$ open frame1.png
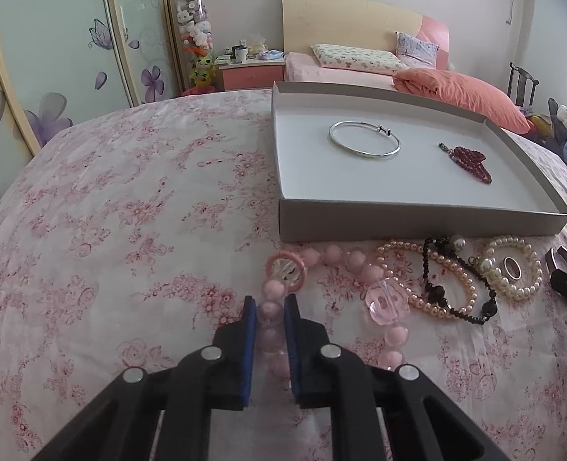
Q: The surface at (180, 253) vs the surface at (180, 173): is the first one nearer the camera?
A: yes
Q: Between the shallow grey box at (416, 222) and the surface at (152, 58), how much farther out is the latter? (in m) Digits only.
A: 1.103
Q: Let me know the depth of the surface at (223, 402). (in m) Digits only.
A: 0.061
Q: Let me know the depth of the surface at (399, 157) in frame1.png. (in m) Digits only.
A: 0.214
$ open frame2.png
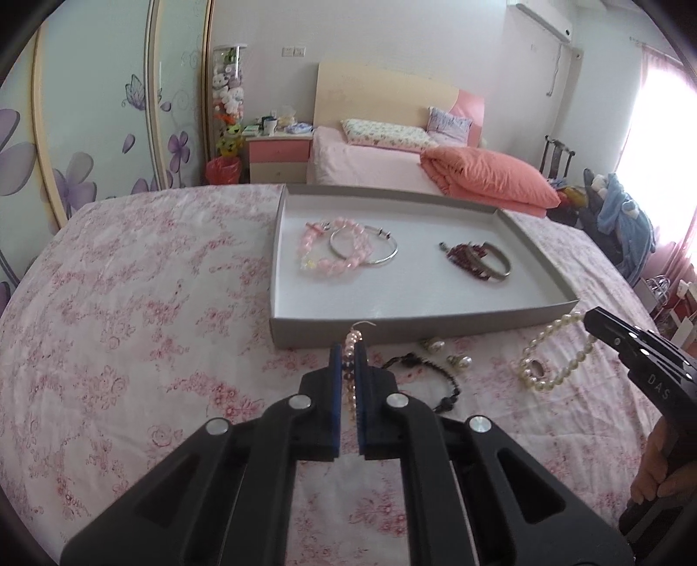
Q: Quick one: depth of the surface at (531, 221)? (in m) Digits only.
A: 0.441
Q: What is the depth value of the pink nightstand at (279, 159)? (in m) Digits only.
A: 1.686
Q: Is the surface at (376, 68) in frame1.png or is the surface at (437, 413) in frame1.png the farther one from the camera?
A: surface at (376, 68) in frame1.png
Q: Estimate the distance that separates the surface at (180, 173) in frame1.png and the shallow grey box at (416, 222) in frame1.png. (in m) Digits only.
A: 0.181
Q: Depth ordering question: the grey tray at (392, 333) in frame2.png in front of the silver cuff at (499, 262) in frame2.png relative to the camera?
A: yes
